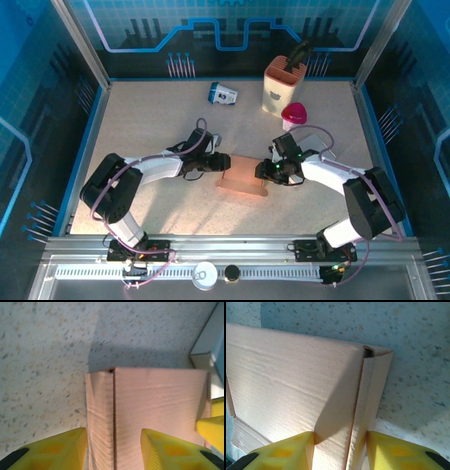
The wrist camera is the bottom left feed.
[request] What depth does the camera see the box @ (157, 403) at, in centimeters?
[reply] It's roughly 12.2 centimeters from the lens.
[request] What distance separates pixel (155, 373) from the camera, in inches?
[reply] Roughly 4.7 inches from the viewpoint.
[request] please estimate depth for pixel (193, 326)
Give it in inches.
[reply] About 8.9 inches.
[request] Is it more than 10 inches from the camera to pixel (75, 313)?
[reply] No.
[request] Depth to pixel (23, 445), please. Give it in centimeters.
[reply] The camera is 10.0 centimeters from pixel (23, 445).
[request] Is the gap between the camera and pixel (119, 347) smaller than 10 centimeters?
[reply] No.
